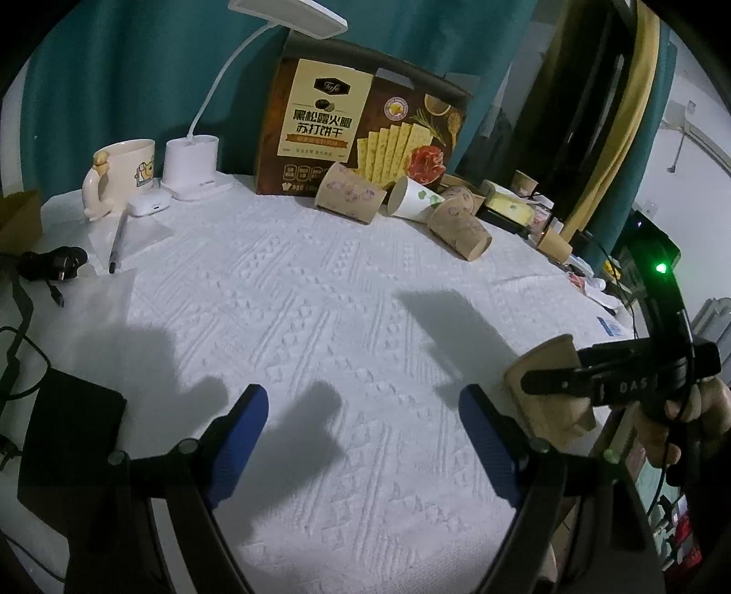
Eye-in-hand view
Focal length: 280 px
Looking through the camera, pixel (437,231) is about 41 centimetres away.
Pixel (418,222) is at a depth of 45 centimetres.
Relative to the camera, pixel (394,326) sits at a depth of 25 centimetres.
